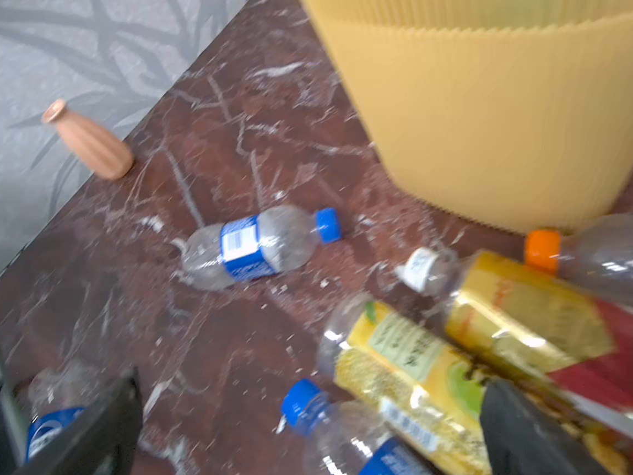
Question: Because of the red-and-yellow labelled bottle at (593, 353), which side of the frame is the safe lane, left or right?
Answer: left

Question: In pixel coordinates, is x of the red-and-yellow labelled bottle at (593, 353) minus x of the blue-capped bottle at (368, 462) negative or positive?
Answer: positive

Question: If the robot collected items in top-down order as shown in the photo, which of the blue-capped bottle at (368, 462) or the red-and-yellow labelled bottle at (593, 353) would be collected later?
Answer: the blue-capped bottle

